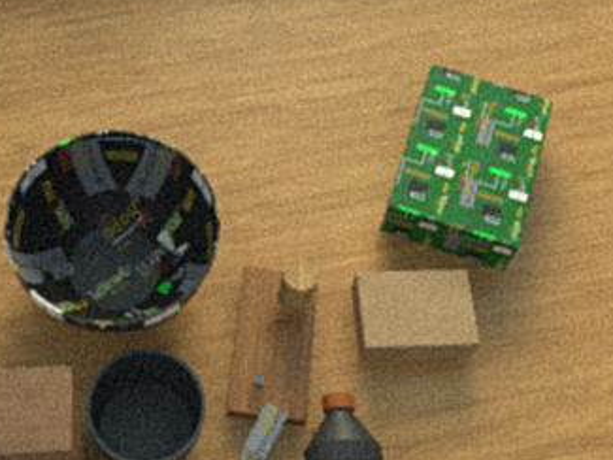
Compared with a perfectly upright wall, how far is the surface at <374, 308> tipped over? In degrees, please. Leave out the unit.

90

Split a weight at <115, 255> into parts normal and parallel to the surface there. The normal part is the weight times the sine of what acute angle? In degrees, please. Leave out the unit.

90

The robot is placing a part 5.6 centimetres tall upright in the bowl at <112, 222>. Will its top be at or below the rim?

yes

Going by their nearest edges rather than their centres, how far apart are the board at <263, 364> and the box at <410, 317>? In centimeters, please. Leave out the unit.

3.4

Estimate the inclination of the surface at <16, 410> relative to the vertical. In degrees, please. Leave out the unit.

90

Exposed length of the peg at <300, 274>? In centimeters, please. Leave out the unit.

5.7

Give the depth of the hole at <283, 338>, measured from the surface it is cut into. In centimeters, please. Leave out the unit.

0.3

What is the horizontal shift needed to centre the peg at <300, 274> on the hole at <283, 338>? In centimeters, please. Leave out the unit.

4.3

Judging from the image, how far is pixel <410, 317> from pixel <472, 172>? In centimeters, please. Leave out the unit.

16.5

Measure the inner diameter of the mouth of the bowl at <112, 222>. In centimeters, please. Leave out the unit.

19.2

